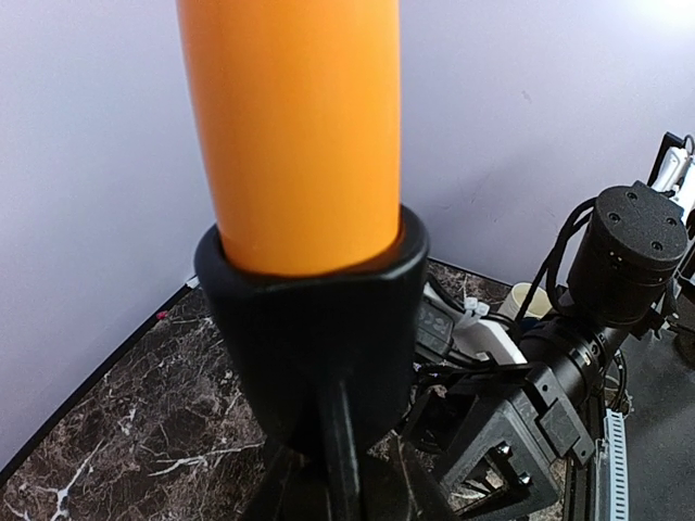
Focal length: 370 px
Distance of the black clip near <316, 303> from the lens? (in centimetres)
5.3 centimetres.

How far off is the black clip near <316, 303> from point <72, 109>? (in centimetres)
47.7 centimetres.

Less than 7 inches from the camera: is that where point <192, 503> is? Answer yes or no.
No.

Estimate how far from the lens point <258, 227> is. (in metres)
0.051 metres.

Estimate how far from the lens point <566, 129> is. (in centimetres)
60.9 centimetres.

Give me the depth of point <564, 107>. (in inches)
23.2 inches.

